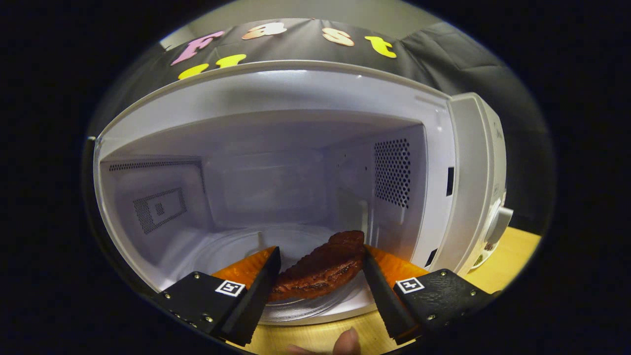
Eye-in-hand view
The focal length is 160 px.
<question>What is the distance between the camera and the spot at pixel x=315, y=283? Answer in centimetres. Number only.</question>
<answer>9.6</answer>
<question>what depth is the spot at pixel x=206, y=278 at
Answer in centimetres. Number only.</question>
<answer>6.3</answer>
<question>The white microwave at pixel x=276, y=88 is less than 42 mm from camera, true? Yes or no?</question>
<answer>no</answer>
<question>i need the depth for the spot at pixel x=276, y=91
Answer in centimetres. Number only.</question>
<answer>6.3</answer>
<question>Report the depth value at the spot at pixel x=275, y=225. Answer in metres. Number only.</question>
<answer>0.291</answer>
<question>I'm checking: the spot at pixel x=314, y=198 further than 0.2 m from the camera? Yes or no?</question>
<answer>yes</answer>
